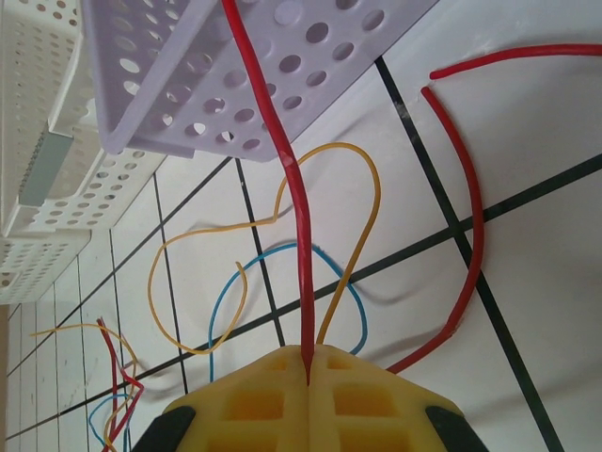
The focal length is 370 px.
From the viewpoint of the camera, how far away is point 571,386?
103 mm

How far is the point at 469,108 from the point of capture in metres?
0.129

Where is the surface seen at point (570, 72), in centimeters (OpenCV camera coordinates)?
(8.0, -4.7, 10.9)

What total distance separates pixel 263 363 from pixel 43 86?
1.426 ft

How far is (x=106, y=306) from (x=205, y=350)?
0.573ft

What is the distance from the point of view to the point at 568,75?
0.109 meters

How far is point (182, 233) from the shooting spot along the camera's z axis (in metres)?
0.261

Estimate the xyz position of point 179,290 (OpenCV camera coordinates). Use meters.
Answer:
(-0.084, 0.042, 0.257)

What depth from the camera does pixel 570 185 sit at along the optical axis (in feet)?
0.350

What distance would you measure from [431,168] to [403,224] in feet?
0.076

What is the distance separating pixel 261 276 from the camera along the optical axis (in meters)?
0.198

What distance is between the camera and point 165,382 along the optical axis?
0.261 meters

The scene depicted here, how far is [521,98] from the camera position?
4.63 inches

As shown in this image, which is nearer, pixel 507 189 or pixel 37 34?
pixel 507 189

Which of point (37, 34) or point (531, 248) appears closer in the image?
point (531, 248)

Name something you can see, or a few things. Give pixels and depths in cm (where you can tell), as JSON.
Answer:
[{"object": "purple basket", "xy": [310, 56], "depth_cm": 14.0}, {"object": "yellow wire", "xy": [372, 218]}, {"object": "blue wire", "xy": [216, 304]}, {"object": "red wire", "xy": [291, 168]}]

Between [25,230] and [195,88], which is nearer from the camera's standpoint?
[195,88]

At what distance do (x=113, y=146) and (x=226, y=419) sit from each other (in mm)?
112
